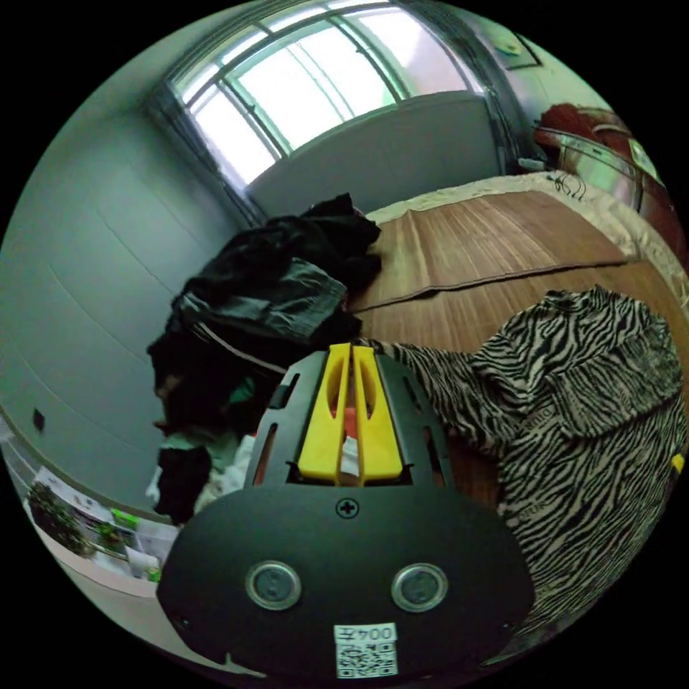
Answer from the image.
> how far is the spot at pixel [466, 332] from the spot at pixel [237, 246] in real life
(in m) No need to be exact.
About 0.96 m.
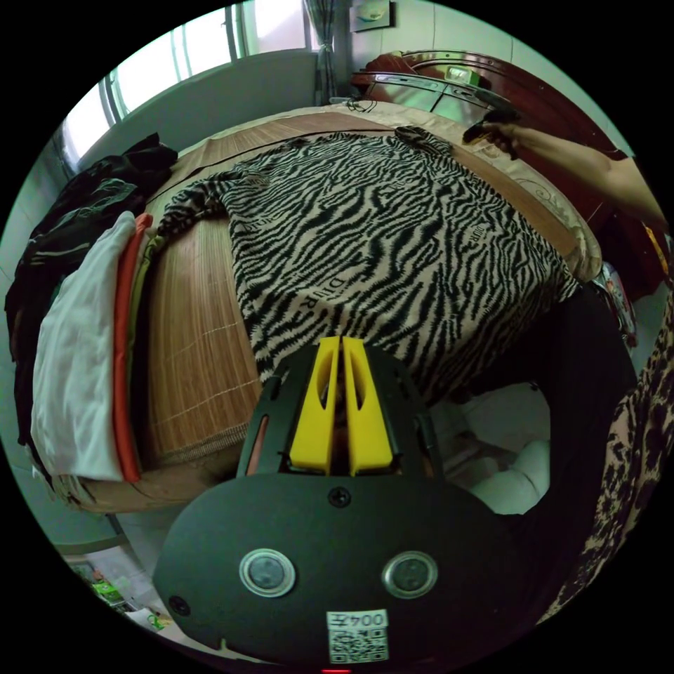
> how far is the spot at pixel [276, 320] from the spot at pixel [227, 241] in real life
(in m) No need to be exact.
About 0.25 m.
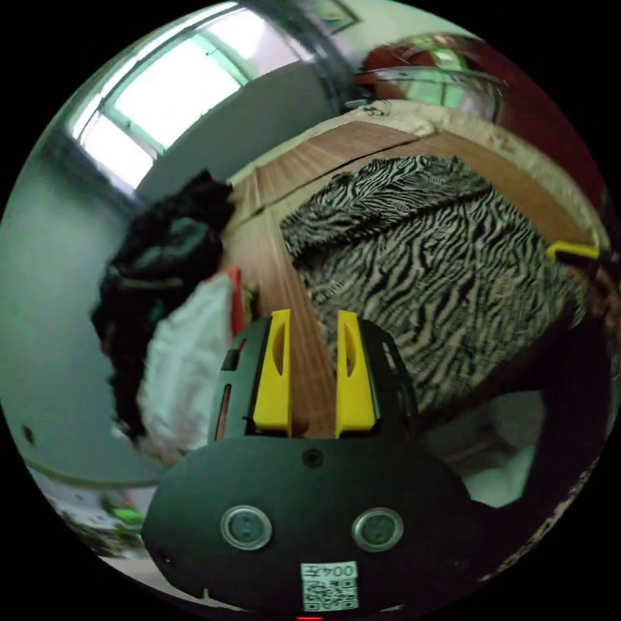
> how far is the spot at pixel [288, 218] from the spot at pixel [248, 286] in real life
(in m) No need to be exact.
About 0.33 m.
